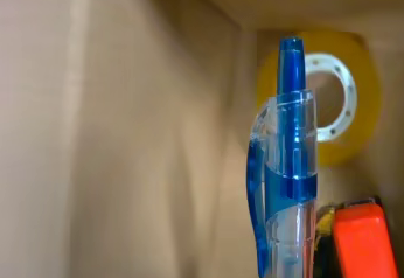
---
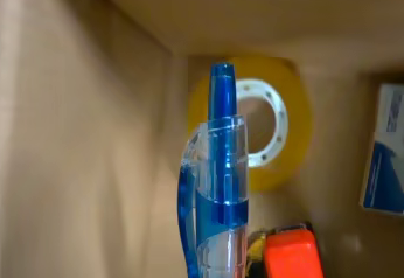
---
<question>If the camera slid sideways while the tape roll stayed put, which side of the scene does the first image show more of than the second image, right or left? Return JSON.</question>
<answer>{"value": "left"}</answer>
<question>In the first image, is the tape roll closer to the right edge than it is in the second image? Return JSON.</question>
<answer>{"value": "yes"}</answer>
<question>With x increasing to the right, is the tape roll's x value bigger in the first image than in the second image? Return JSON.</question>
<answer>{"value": "yes"}</answer>
